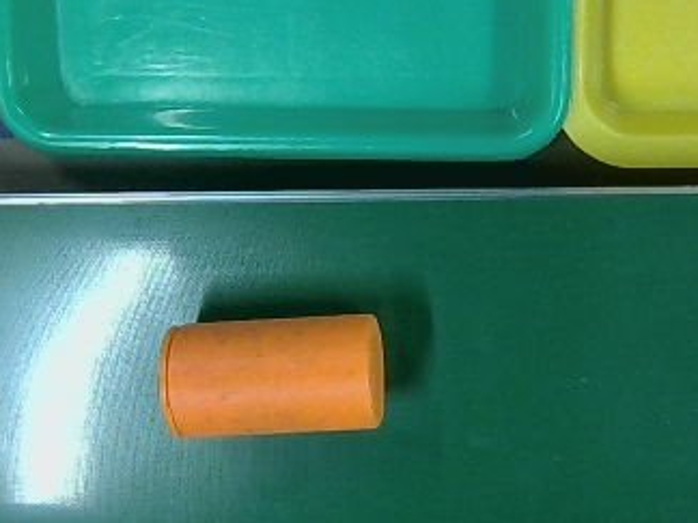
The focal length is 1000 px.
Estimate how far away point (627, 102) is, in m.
0.46
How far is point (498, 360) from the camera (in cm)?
41.8
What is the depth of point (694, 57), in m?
0.45
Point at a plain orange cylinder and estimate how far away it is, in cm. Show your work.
Position in the image: (296, 373)
Endpoints: (159, 382), (385, 370)
Apparent size = √((385 - 159)² + (382 - 370)²) = 226 px
True size ≈ 8.7 cm
Distance = focal length · true size / apparent size = 1000 · 8.7 / 226 = 38.5 cm
